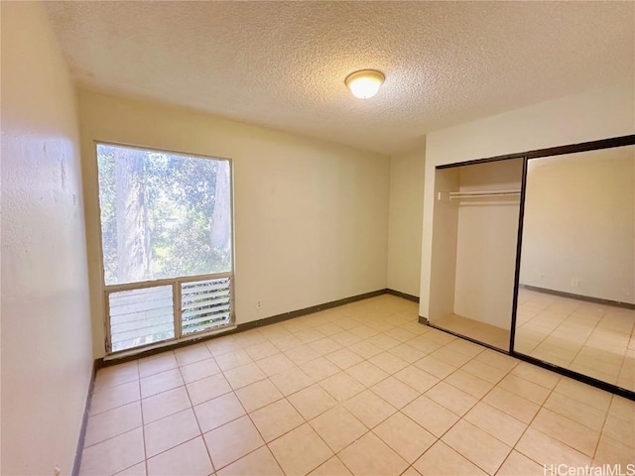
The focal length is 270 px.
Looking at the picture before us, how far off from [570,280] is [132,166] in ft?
14.6

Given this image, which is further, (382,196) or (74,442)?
(382,196)

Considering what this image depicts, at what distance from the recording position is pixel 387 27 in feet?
4.99

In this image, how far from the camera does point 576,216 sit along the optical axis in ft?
8.13

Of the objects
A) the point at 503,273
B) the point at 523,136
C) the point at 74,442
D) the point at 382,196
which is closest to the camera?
the point at 74,442

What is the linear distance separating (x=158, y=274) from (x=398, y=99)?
2922 millimetres

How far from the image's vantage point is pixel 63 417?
1.33 metres

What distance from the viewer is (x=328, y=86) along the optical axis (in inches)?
86.6

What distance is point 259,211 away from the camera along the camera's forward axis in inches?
131

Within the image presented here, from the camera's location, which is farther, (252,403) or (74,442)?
(252,403)

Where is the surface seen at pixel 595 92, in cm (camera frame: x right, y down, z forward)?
(229, -120, 219)

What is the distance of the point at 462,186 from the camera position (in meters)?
3.68

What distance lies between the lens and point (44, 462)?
1.05 m

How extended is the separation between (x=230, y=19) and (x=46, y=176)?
1263mm

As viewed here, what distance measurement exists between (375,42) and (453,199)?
2622mm

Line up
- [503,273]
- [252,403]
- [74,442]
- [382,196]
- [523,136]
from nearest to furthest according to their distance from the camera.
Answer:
[74,442]
[252,403]
[523,136]
[503,273]
[382,196]

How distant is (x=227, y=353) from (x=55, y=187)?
2.06 m

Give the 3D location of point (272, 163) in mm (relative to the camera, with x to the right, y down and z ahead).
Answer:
(-573, -951, 3381)

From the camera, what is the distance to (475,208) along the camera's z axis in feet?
11.7

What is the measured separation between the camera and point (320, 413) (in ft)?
6.43

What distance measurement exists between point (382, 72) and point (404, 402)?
2.51 metres

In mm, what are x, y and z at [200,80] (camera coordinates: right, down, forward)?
(-938, -1266, 2143)
